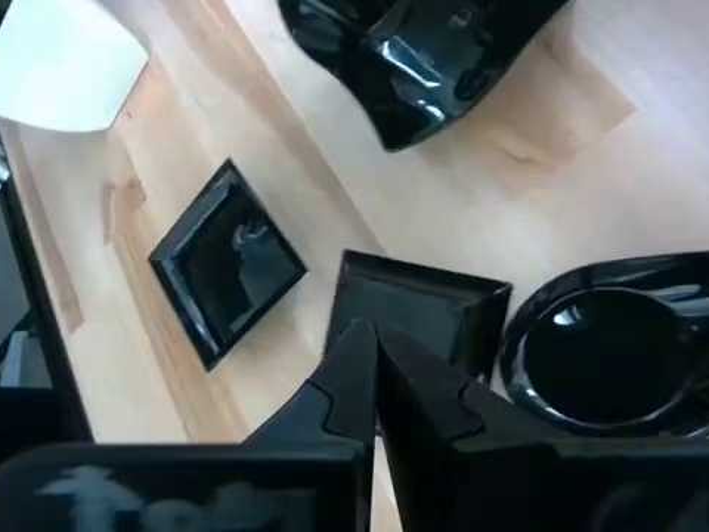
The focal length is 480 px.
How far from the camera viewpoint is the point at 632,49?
141 millimetres

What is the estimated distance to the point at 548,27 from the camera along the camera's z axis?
153 millimetres

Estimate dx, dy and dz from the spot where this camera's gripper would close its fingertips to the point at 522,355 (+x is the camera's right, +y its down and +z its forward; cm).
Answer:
(4.3, 0.9, 3.4)

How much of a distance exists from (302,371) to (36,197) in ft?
0.732

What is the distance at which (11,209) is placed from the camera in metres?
0.304

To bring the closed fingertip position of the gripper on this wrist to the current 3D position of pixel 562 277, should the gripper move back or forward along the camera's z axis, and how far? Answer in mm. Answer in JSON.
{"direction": "forward", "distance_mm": 30}

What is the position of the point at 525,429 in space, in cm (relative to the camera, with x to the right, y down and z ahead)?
(2.2, 2.1, 6.2)

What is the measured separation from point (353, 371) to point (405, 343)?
0.059 feet

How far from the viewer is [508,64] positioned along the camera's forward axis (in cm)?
12.7

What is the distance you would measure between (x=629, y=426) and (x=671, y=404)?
0.012m

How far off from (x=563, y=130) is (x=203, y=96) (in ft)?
0.531

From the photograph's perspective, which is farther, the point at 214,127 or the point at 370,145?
the point at 214,127

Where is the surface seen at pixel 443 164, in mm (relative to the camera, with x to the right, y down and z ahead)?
(31, -35, 166)

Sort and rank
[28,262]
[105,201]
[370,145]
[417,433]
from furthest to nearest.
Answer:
1. [28,262]
2. [105,201]
3. [370,145]
4. [417,433]

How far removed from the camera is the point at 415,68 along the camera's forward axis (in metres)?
0.161

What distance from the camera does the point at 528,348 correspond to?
0.469ft

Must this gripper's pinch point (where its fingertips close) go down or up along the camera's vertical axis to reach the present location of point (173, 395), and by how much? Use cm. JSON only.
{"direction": "down", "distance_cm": 4.2}

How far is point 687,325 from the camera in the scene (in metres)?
0.122

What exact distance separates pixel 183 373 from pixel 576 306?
166mm

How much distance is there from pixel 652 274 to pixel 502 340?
1.72 inches

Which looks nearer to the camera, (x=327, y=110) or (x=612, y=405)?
(x=612, y=405)

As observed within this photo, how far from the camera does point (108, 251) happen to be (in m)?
0.251

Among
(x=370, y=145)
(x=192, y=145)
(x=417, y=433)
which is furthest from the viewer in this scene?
(x=192, y=145)

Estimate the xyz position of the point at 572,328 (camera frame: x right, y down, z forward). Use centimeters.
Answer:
(6.1, 1.8, 13.7)

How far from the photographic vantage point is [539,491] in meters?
0.040

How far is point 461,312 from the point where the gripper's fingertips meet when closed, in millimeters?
43
